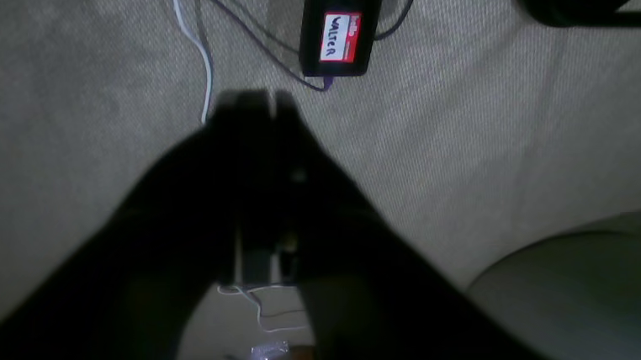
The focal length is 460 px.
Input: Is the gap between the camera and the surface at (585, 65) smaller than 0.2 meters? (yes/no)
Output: No.
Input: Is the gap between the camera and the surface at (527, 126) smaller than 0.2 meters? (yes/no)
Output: No.
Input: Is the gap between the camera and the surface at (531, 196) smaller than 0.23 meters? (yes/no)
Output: No.
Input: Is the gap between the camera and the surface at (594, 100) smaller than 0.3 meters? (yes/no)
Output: No.
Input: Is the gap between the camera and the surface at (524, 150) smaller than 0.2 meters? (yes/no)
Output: No.
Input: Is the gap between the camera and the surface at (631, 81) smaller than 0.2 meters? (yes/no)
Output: No.
